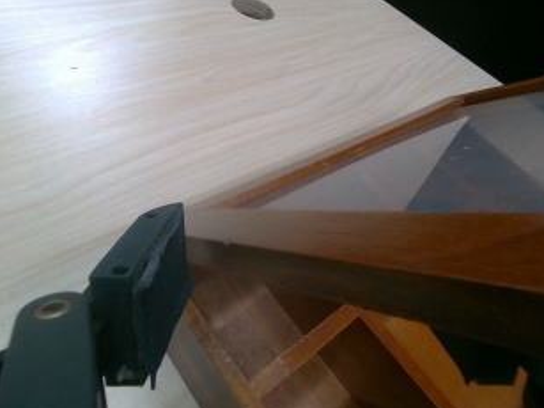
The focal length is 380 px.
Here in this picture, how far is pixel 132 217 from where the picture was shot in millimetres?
218

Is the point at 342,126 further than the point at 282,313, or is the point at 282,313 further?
the point at 342,126

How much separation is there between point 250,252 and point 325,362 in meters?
0.123

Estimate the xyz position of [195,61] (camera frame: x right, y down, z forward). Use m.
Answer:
(-0.067, -0.124, 0.331)

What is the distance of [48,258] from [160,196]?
70mm

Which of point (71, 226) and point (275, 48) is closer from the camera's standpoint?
point (71, 226)

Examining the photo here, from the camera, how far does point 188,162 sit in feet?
0.842

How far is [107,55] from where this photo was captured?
299 mm

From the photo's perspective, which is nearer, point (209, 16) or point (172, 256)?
point (172, 256)

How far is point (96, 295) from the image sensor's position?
7.1cm

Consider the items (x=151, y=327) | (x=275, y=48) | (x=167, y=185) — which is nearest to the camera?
(x=151, y=327)

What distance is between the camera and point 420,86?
435 millimetres

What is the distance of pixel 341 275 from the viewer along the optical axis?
77mm

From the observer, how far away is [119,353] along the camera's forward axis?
7.4 cm

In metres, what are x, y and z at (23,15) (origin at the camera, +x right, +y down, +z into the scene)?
(-0.201, -0.153, 0.300)

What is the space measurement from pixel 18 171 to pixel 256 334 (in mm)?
162

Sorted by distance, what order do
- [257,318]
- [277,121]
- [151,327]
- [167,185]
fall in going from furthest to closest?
1. [277,121]
2. [167,185]
3. [257,318]
4. [151,327]

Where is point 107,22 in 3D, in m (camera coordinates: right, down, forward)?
(-0.144, -0.158, 0.327)

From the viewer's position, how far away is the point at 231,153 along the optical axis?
0.275 meters

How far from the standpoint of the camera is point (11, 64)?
262mm

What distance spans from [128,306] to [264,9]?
0.435m

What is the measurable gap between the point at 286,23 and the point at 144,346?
1.390 ft

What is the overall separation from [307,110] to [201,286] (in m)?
0.195
